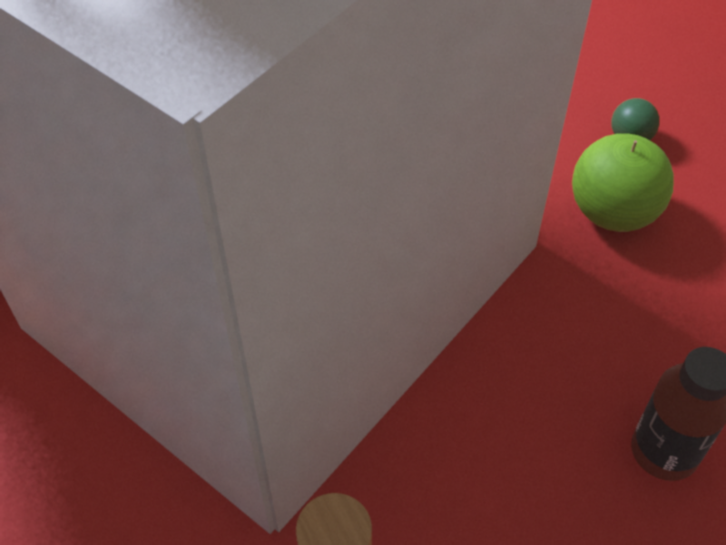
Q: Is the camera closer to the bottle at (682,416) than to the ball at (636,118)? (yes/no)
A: Yes.
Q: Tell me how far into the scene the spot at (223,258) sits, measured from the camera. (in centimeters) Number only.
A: 39.0
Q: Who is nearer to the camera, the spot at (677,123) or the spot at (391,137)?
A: spot at (391,137)
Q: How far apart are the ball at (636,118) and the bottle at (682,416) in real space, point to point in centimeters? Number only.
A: 30.3
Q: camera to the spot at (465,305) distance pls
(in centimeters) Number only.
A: 68.9
